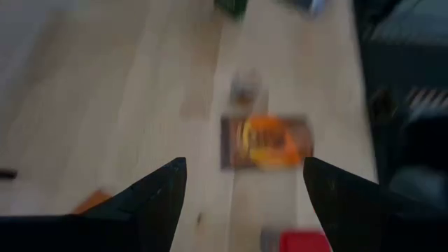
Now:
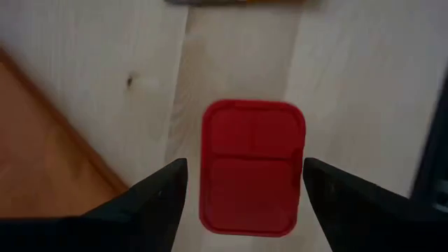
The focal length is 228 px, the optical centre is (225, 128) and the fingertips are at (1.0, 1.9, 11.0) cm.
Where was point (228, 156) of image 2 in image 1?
out of view
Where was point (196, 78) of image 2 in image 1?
[242, 214]
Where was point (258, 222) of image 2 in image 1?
out of view
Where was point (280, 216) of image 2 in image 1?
out of view
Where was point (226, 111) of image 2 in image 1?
[292, 239]
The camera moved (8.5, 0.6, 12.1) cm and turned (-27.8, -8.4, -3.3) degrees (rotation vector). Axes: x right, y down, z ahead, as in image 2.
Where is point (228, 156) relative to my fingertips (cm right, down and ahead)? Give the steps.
Same point in image 1: out of view, so can't triangulate
Depth ≈ 10.3 cm
Right of the camera = (x − centre x) × depth / focal length = (228 − 225) × 10.3 / 228 = 0.1 cm
Down from the camera = (y − centre y) × depth / focal length = (156 − 128) × 10.3 / 228 = 1.3 cm
From the fingertips = (right, down, depth) − fingertips = (0.1, 1.3, 10.3) − (1.0, 1.9, 11.0) = (-0.9, -0.6, -0.7) cm
Would the fingertips close on that exact spot? yes
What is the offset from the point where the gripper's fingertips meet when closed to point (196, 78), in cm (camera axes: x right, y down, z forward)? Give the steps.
Same point in image 1: (242, 214)
Lens distortion: small
With the camera's turn undone = (242, 214) rotated by (27.8, 8.4, 3.3) degrees = (273, 102)
Parallax in x = 273 − 196 = 77 px
Pixels from centre = 273 − 225 = 48 px
Depth = (focal length × move right − pixels from centre × move ahead) / parallax = (228 × 8.5 − 48 × 12.1) / 77 = (1938 − 580.8) / 77 = 1357.2 / 77 = 17.6 cm
Right of the camera = (x − centre x) × depth / focal length = (196 − 225) × 17.6 / 228 = -2.2 cm
Down from the camera = (y − centre y) × depth / focal length = (78 − 128) × 17.6 / 228 = -3.9 cm
From the fingertips = (right, down, depth) − fingertips = (-2.2, -3.9, 17.6) − (1.0, 1.9, 11.0) = (-3.2, -5.8, 6.6) cm
Would the fingertips close on that exact spot? no
